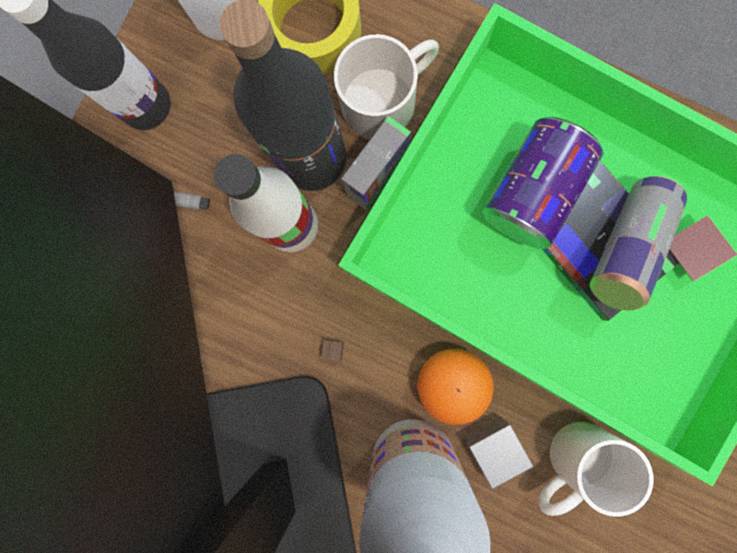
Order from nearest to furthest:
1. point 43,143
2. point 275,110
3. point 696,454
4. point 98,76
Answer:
1. point 43,143
2. point 275,110
3. point 98,76
4. point 696,454

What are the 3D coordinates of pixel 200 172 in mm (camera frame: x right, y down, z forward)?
(-187, -115, 665)

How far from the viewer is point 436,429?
24.27 inches

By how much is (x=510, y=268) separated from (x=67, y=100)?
674mm

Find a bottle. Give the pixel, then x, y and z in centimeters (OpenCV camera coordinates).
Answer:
(95, 62), at (-23.9, -18.8, 52.3)

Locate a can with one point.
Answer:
(543, 182)

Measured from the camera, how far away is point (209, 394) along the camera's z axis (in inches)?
25.14

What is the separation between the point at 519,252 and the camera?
64.1 cm

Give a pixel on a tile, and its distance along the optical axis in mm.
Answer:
(701, 248), 604 mm

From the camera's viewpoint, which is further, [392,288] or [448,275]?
[448,275]

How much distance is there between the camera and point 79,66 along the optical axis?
519 mm

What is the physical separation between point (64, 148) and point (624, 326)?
54.4 centimetres

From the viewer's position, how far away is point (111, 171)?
1.291 ft

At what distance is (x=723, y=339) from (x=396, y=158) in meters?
0.391

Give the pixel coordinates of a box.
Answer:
(376,163)

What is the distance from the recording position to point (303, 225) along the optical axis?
22.53 inches

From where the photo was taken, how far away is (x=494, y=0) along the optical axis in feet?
4.944

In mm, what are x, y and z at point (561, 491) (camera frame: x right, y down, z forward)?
(202, 225, 625)

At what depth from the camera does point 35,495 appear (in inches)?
10.10

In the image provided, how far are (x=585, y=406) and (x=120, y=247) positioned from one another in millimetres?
424

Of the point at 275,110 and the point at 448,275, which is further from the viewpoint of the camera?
the point at 448,275
